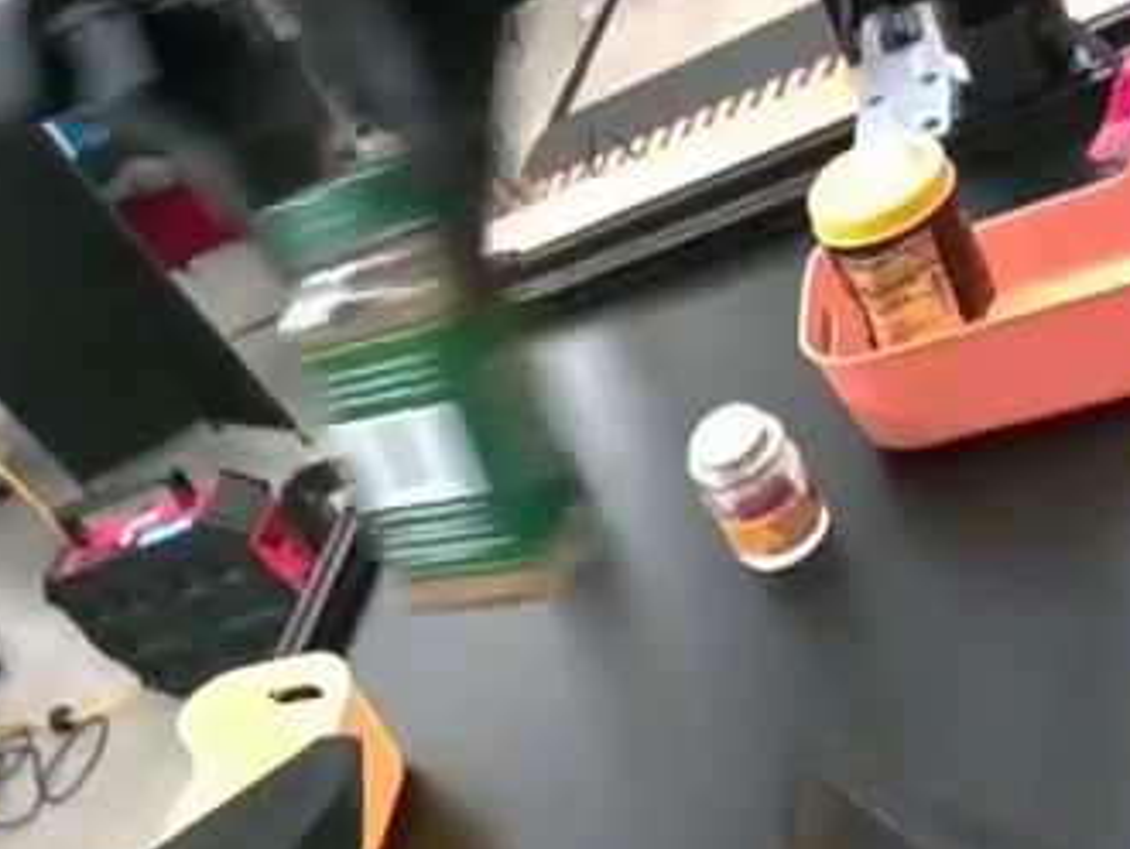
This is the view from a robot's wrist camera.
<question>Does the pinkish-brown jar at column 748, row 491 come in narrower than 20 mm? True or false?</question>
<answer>False</answer>
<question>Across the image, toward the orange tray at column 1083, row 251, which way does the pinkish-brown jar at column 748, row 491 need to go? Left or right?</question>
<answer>Right</answer>
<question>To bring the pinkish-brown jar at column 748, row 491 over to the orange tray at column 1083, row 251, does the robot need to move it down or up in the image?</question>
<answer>Up</answer>
